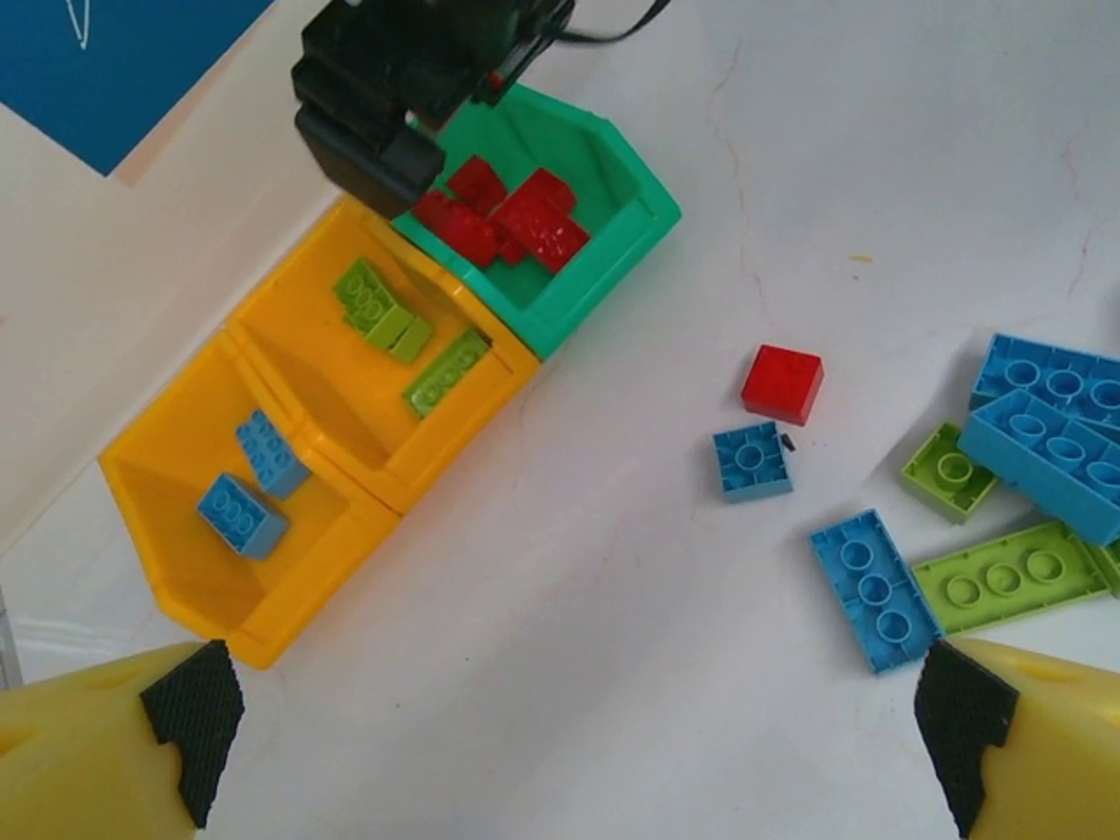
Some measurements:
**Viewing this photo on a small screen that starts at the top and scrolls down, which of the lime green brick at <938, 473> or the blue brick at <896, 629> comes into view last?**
the blue brick

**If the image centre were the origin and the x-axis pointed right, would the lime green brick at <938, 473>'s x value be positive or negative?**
positive

